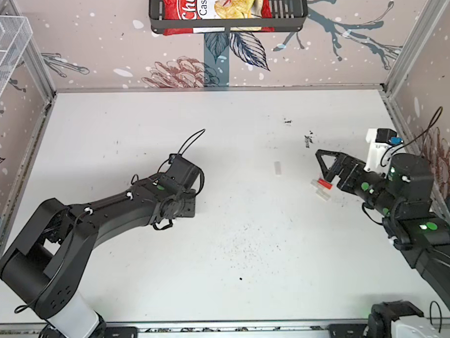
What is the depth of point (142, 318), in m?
0.801
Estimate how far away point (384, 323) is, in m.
0.660
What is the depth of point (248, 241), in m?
0.897
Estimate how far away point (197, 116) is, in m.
1.168
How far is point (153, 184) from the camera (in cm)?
68.8
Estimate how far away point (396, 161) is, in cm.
60.9
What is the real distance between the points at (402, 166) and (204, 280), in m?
0.504
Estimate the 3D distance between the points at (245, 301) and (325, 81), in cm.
78.4
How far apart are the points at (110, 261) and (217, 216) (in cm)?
28.9
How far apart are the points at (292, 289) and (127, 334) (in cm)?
37.9
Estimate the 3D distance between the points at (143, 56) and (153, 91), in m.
0.132
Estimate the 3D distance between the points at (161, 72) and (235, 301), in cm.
74.5
